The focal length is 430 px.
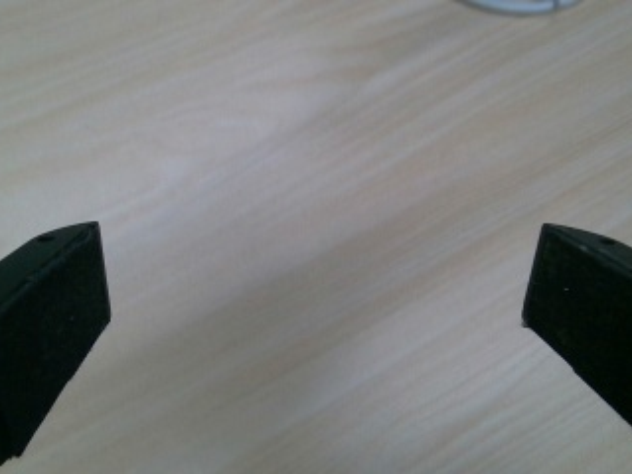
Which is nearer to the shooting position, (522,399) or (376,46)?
(522,399)

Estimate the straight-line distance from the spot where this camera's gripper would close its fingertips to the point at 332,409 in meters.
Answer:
0.097

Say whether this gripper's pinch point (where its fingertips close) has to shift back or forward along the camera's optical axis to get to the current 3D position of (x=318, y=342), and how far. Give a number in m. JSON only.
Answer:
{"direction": "forward", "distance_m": 0.076}

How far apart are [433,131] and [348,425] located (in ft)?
0.485

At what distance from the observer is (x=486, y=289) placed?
207 millimetres

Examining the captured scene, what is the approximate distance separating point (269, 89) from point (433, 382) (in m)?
0.161

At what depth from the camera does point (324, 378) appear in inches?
7.36

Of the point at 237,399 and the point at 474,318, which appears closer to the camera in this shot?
the point at 237,399

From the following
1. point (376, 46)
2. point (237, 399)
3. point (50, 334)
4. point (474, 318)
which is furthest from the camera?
point (376, 46)

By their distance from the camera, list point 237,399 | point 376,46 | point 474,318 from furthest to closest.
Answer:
point 376,46, point 474,318, point 237,399

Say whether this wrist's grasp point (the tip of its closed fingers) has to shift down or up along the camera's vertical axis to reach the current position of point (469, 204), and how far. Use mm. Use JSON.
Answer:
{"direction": "up", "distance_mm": 24}

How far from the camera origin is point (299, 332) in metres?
0.190

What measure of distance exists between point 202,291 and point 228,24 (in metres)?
0.143

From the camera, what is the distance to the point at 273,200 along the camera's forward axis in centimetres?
20.4

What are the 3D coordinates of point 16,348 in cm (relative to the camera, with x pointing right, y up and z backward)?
(-4.5, -1.7, -6.1)

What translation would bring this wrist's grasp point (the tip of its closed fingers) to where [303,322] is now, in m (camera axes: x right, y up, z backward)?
(-0.008, -0.031, -0.078)

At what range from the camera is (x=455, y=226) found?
212 millimetres

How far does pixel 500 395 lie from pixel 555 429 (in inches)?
1.08

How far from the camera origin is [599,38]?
255 millimetres

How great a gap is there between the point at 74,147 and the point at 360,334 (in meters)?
0.161

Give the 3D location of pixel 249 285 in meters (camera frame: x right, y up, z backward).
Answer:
(-0.030, -0.022, -0.193)

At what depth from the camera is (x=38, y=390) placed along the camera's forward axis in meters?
0.066

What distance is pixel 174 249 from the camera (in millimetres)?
192

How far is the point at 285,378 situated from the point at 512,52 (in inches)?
8.36

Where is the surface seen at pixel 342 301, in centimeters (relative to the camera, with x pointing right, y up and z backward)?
(1.2, -2.9, -19.6)

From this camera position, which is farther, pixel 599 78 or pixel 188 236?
pixel 599 78

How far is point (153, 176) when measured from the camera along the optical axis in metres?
0.199
